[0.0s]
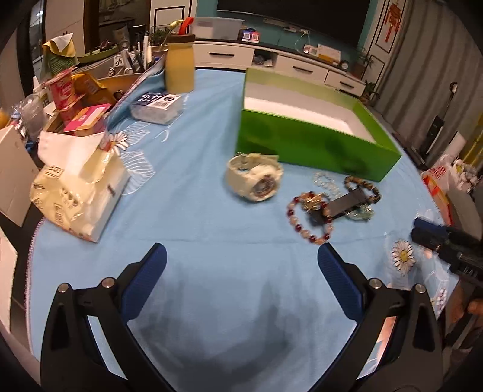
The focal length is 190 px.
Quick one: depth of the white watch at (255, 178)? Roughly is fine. About 0.19 m.
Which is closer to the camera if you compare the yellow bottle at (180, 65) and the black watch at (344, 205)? The black watch.
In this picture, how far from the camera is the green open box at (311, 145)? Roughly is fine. About 0.23 m.
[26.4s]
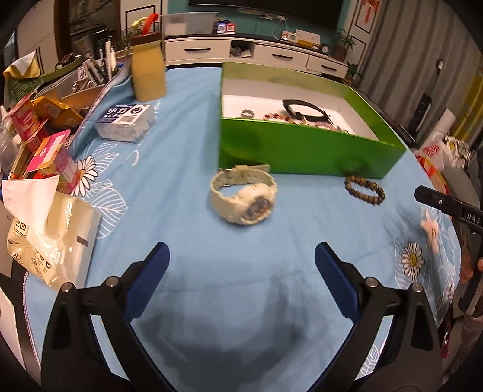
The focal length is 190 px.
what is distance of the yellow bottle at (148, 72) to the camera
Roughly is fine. About 0.26 m.
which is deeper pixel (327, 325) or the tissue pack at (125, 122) The tissue pack at (125, 122).
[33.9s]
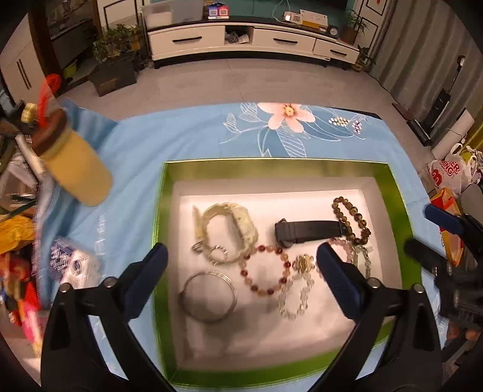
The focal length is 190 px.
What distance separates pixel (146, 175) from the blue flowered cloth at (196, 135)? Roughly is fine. About 0.10 m.
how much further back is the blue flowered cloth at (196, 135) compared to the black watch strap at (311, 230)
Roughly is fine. About 0.09 m.
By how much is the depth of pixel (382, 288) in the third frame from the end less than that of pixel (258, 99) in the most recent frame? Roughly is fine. 1.03 m.
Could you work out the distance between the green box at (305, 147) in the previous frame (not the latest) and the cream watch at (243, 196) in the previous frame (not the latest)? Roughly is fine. About 0.09 m.
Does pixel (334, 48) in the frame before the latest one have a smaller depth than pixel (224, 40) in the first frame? No.
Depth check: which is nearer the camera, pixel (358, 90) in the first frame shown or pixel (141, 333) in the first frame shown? Pixel (141, 333) in the first frame shown.
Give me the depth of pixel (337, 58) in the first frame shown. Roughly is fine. About 1.61 m.
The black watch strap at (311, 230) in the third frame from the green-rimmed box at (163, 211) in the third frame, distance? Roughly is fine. About 0.15 m.
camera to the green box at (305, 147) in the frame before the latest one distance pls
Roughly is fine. About 0.19 m.
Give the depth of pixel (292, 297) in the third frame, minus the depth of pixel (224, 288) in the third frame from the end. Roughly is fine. 0.03 m.
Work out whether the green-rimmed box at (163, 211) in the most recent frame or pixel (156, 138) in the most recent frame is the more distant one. Pixel (156, 138) in the most recent frame.
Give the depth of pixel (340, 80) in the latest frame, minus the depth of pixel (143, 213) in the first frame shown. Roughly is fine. 1.23 m.
